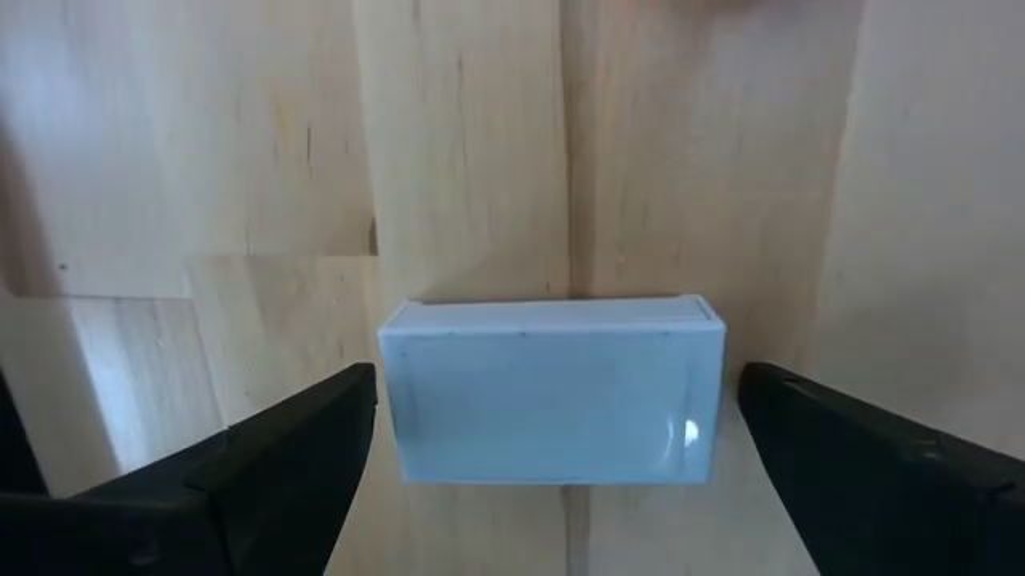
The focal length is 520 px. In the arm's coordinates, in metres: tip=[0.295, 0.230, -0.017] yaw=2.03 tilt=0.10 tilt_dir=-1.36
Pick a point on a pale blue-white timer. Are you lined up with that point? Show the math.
Pale blue-white timer: at (553, 389)
Where the gripper would land: (565, 383)
Gap right in the image ~ -0.003 m
Gap up in the image ~ 0.008 m
Image right, in the arm's axes = (cos(yaw), sin(yaw)) = (cos(2.03), sin(2.03)) = (-0.443, 0.896)
Image up, in the arm's axes = (-sin(yaw), cos(yaw)) = (-0.896, -0.443)
Move = gap right * image right + gap up * image up = -0.003 * (-0.443, 0.896) + 0.008 * (-0.896, -0.443) = (-0.006, -0.006) m
New position = tip + move = (0.295, 0.230) + (-0.006, -0.006) = (0.289, 0.224) m
Distance to move = sqrt((-0.006)**2 + (-0.006)**2) = 0.008 m
Lined up (within 0.02 m)? 0.008 < 0.02, so yes
